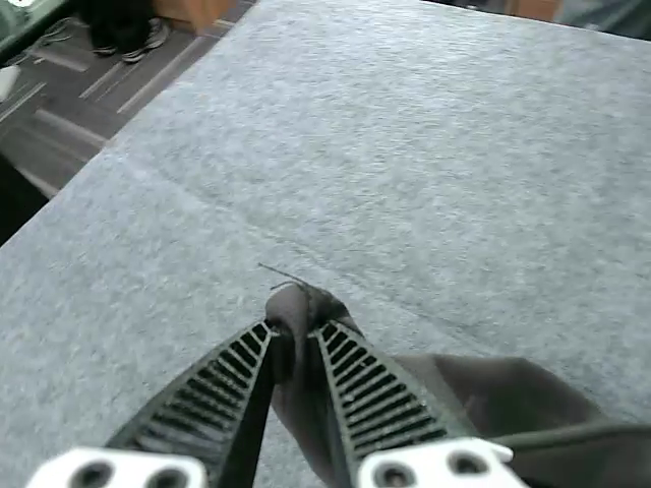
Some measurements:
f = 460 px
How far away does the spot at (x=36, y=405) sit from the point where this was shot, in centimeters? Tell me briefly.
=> From the lens, the spot at (x=36, y=405) is about 30.2 centimeters away.
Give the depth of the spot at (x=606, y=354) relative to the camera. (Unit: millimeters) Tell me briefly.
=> The spot at (x=606, y=354) has a depth from the camera of 254 millimeters.
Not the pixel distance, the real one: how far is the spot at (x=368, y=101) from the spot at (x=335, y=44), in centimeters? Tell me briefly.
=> Measured point to point, the spot at (x=368, y=101) and the spot at (x=335, y=44) are 9.1 centimeters apart.
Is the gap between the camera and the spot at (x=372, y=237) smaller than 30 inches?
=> yes
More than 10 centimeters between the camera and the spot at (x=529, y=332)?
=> yes
